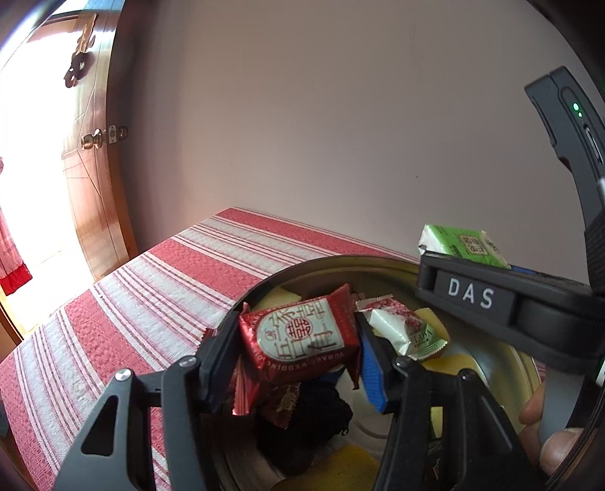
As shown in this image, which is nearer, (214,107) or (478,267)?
(478,267)

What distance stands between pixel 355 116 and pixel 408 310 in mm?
306

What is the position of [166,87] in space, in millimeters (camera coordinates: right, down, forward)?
(-345, -456, 420)

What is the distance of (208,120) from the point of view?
428 mm

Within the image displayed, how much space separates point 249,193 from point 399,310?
397 mm

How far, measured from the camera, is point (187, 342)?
200mm

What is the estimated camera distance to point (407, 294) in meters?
0.236

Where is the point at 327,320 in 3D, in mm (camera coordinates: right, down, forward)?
(14, 28, 100)

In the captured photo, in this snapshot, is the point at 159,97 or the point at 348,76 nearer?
the point at 348,76

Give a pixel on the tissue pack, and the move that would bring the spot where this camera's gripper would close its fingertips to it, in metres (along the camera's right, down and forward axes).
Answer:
[463, 246], offset (0.116, -0.043, -0.001)

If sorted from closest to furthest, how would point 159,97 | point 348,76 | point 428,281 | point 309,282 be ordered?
point 428,281, point 309,282, point 348,76, point 159,97

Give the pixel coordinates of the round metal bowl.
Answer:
[503, 349]

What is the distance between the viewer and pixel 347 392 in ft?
0.556

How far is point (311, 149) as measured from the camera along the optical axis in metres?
0.378

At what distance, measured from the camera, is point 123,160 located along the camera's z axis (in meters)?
0.535

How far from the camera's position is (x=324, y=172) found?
39.0 cm

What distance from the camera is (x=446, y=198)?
1.031 ft

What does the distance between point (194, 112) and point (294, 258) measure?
429 mm

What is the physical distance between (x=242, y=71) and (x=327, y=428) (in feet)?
1.776

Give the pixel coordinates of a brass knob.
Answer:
[91, 141]

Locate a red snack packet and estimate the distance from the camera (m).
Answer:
[301,338], 0.094 m
